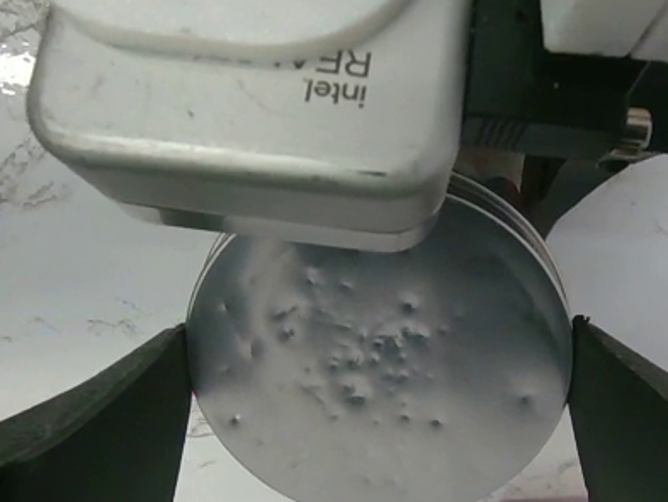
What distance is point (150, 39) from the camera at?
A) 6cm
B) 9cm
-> A) 6cm
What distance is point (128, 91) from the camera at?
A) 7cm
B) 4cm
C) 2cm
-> A) 7cm
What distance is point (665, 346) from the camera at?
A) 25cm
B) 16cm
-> A) 25cm
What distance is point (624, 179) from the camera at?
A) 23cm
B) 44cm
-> A) 23cm
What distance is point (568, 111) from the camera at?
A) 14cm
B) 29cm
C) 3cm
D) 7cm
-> D) 7cm
